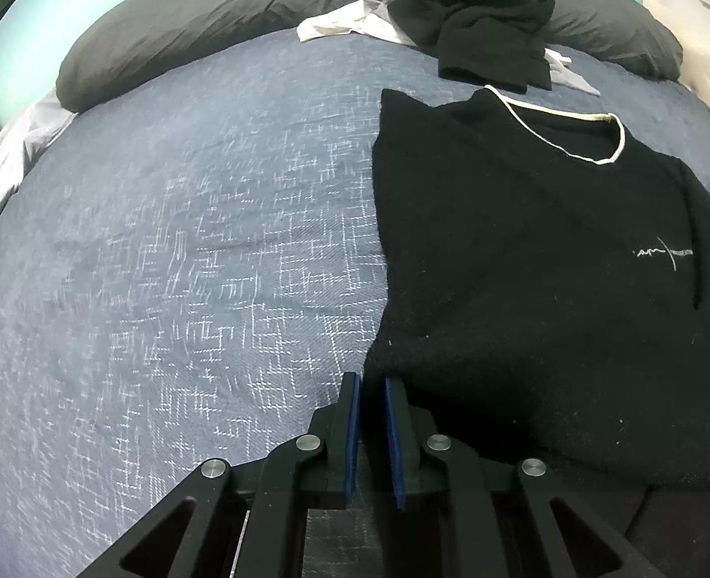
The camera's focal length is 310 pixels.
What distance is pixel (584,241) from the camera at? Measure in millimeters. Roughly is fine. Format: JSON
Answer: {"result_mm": 161}
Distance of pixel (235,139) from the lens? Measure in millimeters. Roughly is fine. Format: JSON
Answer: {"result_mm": 241}
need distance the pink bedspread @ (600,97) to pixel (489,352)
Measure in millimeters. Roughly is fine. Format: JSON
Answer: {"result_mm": null}
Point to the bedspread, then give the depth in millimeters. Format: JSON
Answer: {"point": [191, 258], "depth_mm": 177}
